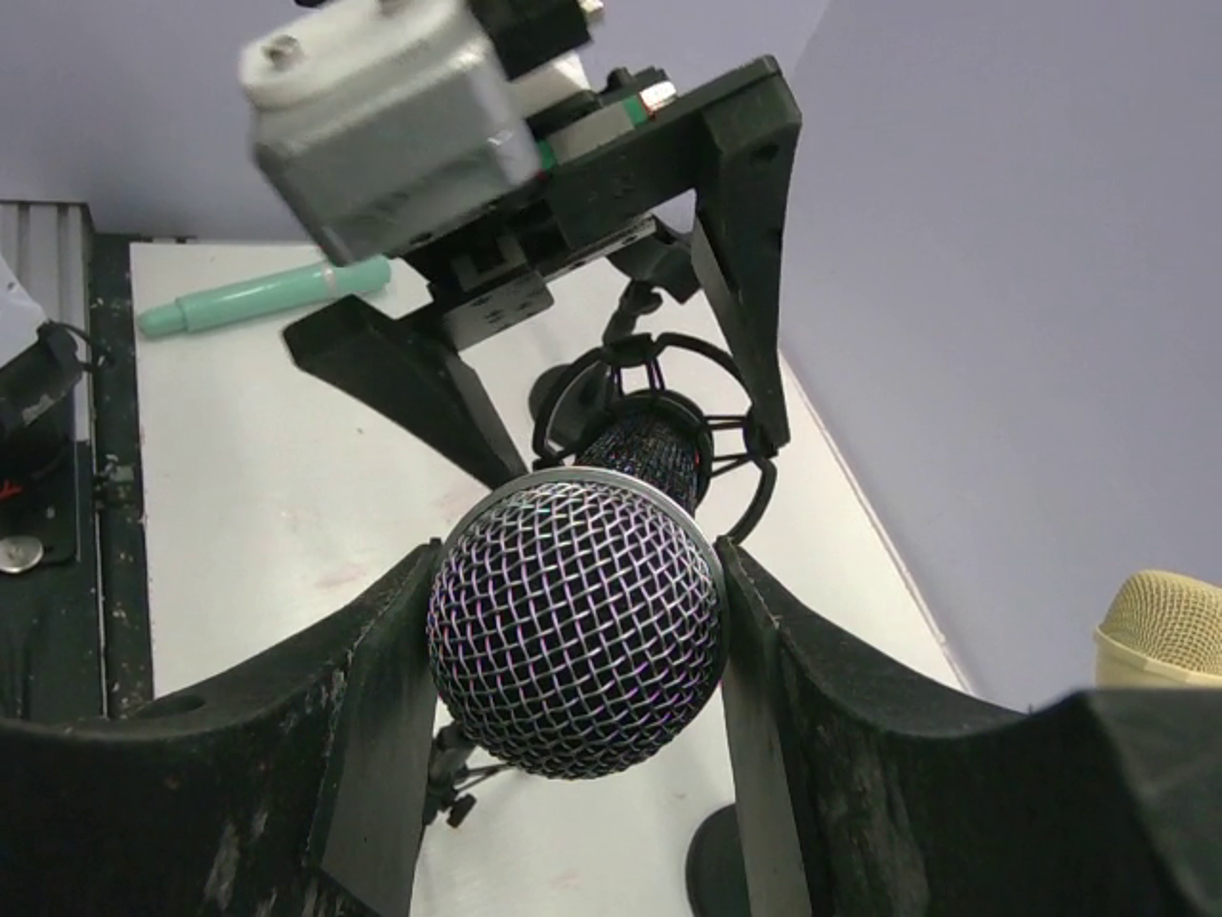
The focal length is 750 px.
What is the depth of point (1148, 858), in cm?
3.4
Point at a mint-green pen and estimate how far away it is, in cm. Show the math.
Location: (260, 297)
Edges: (139, 325), (390, 268)
Apparent size = sqrt((390 - 139)**2 + (325 - 268)**2) = 257 px
True size ~ 23.7 cm
Distance = focal length * true size / apparent size = 750 * 23.7 / 257 = 69.2 cm
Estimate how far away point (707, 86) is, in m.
0.17
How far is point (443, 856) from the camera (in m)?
0.52
